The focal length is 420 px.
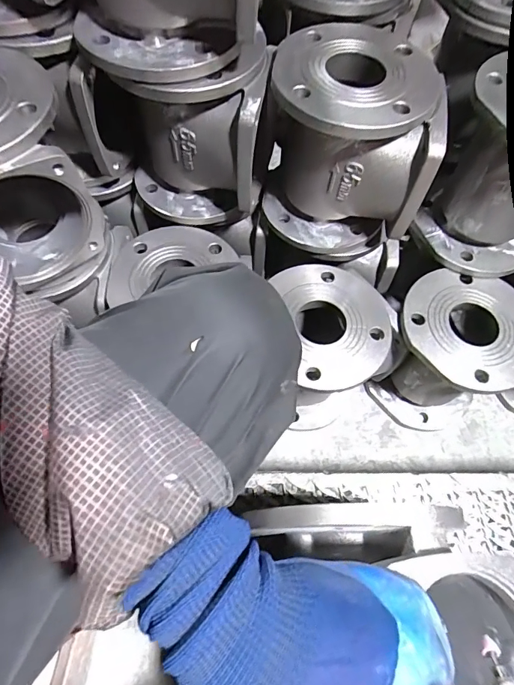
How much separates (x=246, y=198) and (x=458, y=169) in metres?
0.28

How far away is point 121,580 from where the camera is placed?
0.17 m

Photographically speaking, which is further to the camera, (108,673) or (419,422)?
(419,422)

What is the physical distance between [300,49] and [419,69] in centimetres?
12.9

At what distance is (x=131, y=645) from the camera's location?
544 millimetres

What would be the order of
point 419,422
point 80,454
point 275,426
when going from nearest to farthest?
point 80,454, point 275,426, point 419,422

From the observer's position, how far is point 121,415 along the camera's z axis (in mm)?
193

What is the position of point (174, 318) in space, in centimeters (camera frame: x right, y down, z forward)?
(-5.2, -1.5, 26.9)

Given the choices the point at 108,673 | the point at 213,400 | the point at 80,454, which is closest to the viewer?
the point at 80,454

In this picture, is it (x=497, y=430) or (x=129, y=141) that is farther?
(x=497, y=430)

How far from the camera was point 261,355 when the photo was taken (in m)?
0.27

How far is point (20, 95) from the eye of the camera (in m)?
0.41

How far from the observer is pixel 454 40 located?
57.0 centimetres

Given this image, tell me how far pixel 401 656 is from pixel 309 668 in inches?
1.52

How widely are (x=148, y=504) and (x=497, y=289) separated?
1.831 feet

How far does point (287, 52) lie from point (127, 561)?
0.51 m

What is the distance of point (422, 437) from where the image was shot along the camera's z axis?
0.68 m

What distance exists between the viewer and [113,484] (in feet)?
0.57

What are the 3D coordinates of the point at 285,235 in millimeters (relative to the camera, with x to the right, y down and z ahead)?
(39, -145, 577)

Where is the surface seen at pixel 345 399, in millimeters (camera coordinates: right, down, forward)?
(144, 92, 686)

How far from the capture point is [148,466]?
0.617 feet

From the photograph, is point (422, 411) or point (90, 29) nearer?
point (90, 29)

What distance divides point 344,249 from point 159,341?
38.9 centimetres
